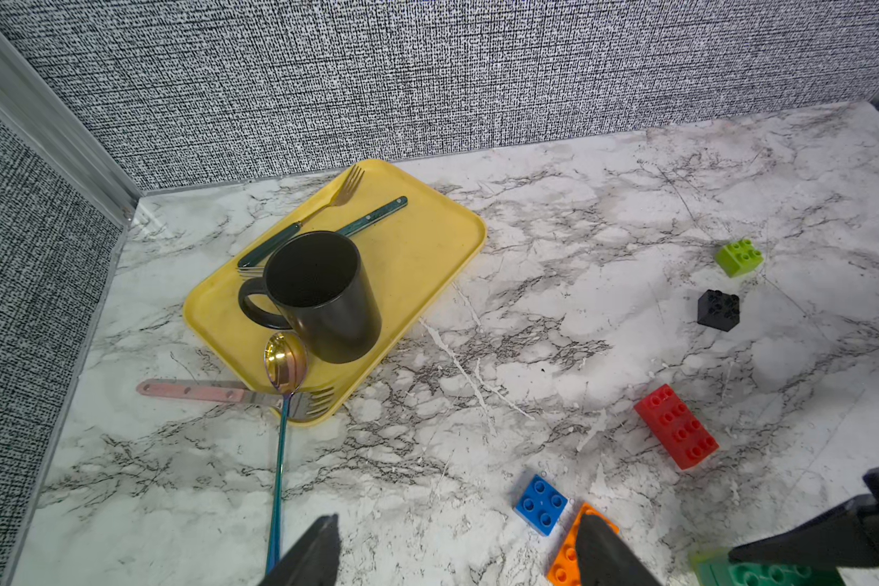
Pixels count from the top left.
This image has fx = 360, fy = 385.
Which of the two gets the larger horizontal pixel coordinate, the black mug or the orange brick at 563,575? the orange brick
Which sideways nudge to the black mug is the risky one with the orange brick at 563,575 nearby, right or left from the camera's view? right
